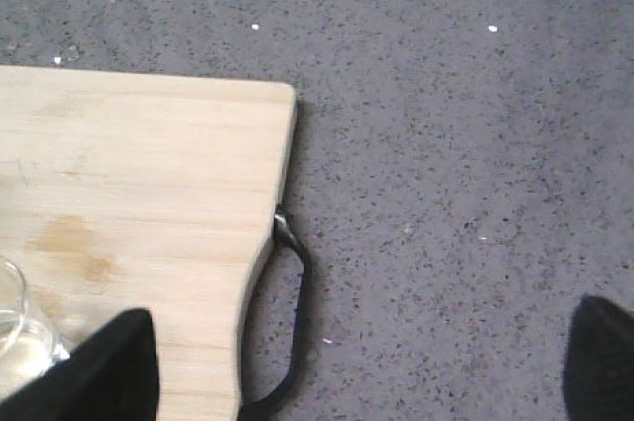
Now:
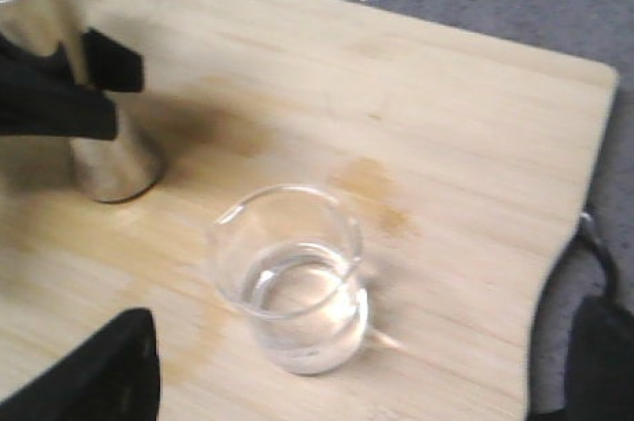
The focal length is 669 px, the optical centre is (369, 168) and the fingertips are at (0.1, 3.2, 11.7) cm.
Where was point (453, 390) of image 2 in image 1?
[170, 407]
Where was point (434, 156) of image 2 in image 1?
[134, 197]
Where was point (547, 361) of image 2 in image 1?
[262, 355]
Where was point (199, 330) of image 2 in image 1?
out of view
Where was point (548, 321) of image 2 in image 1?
[261, 319]
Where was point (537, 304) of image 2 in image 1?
[243, 306]
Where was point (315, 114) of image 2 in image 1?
[8, 184]
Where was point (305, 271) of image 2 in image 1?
[0, 340]
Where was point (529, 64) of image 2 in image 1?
[218, 95]
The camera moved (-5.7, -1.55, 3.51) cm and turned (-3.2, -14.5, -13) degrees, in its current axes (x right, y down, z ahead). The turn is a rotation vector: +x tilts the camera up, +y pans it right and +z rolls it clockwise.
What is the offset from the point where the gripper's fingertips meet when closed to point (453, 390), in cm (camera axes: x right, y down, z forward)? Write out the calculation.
Match in image 1: (170, 407)
Lens distortion: small
Without the rotation = (170, 407) rotated by (3.2, 14.5, 13) degrees = (304, 326)
Shift in x = 304 - 453 = -149 px
Pixels from centre = 304 - 369 = -65 px
Depth = (focal length * move right - pixels from centre * move ahead) / shift = (669 * (-5.7) - (-65) * 3.51) / (-149) = (-3813.3 - (-228.15)) / (-149) = -3585.15 / (-149) = 24.1 cm
Right of the camera = (x - centre x) * depth / focal length = (453 - 369) * 24.1 / 669 = 3.0 cm
Down from the camera = (y - centre y) * depth / focal length = (390 - 168) * 24.1 / 669 = 8.0 cm
Offset = (right, down, depth) - fingertips = (3.0, 8.0, 24.1) - (0.1, 3.2, 11.7) = (2.9, 4.8, 12.4) cm
Between the fingers? no
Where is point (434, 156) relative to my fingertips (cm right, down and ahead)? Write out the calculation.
Match in image 1: (134, 197)
Lens distortion: small
Without the rotation = (134, 197) rotated by (3.2, 14.5, 13) degrees = (314, 127)
Shift in x = 314 - 434 = -120 px
Pixels from centre = 314 - 369 = -55 px
Depth = (focal length * move right - pixels from centre * move ahead) / shift = (669 * (-5.7) - (-55) * 3.51) / (-120) = (-3813.3 - (-193.05)) / (-120) = -3620.25 / (-120) = 30.2 cm
Right of the camera = (x - centre x) * depth / focal length = (434 - 369) * 30.2 / 669 = 2.9 cm
Down from the camera = (y - centre y) * depth / focal length = (156 - 168) * 30.2 / 669 = -0.5 cm
Offset = (right, down, depth) - fingertips = (2.9, -0.5, 30.2) - (0.1, 3.2, 11.7) = (2.8, -3.7, 18.5) cm
Between the fingers? no
